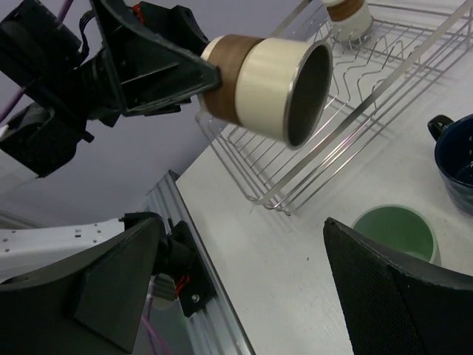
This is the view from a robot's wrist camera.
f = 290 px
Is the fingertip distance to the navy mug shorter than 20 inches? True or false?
True.
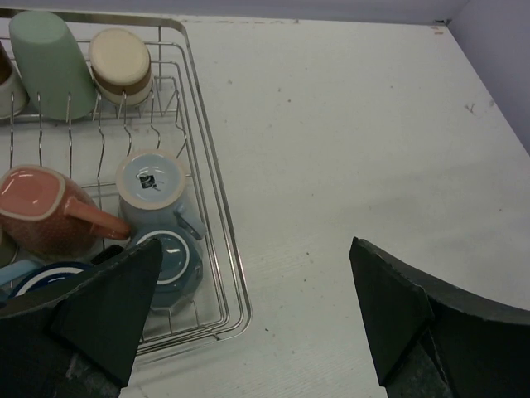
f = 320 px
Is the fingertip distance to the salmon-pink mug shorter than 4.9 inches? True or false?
False.
